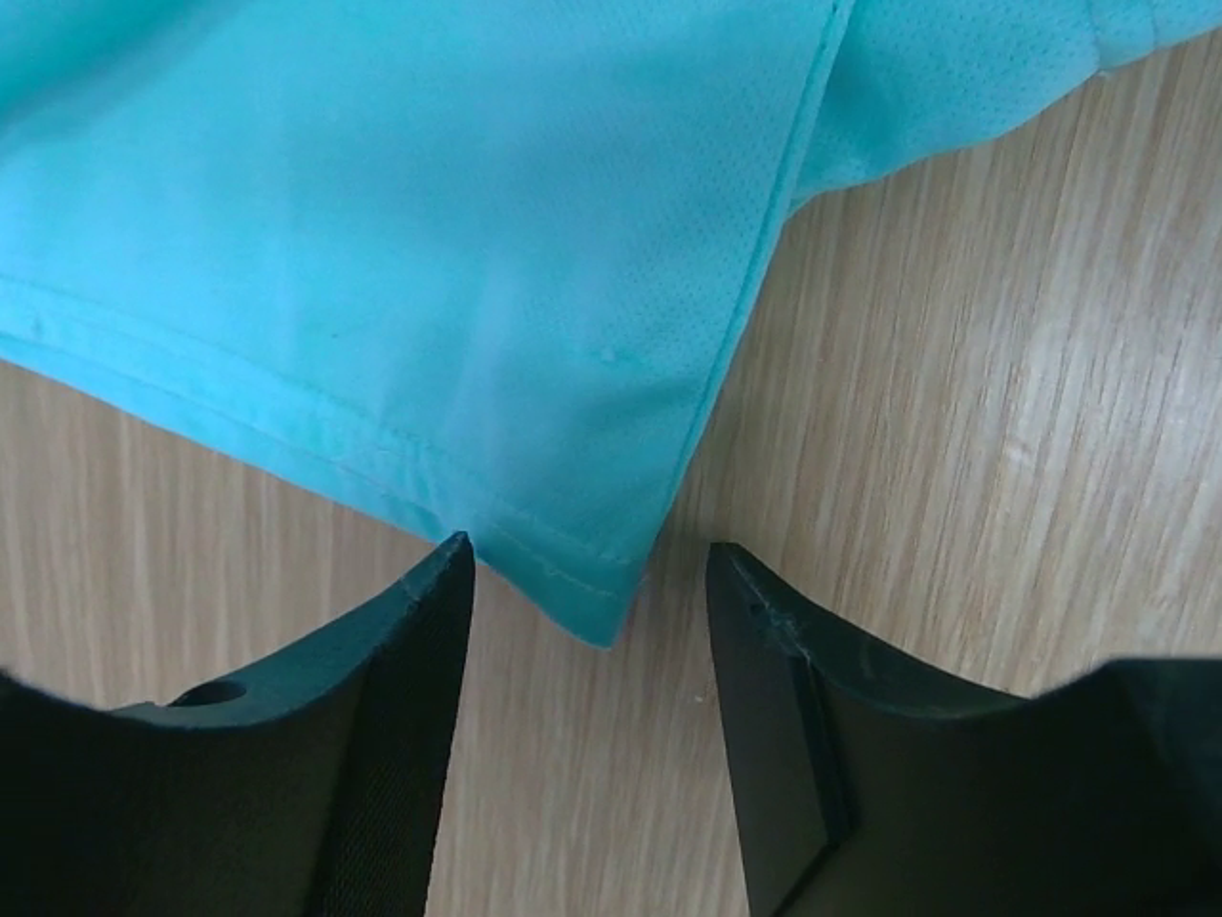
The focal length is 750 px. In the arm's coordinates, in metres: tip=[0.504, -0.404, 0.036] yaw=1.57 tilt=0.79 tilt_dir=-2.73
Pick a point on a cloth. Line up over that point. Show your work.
Cloth: pixel (417, 256)
Going straight down, the gripper lands at: (596, 554)
Gap right in the image ≈ -0.045 m
Gap up in the image ≈ 0.059 m
Image right, in the arm's axes = (cos(yaw), sin(yaw)) = (cos(1.57), sin(1.57)) = (0.001, 1.000)
Image up, in the arm's axes = (-sin(yaw), cos(yaw)) = (-1.000, 0.001)
Move = gap right · image right + gap up · image up = -0.045 · (0.001, 1.000) + 0.059 · (-1.000, 0.001) = (-0.059, -0.045) m
Goal = tip + move = (0.504, -0.404) + (-0.059, -0.045) = (0.445, -0.449) m
Length of the move = √((-0.059)² + (-0.045)²) = 0.074 m
Lined up to begin with (within 0.02 m)? 0.074 ≥ 0.02, so no
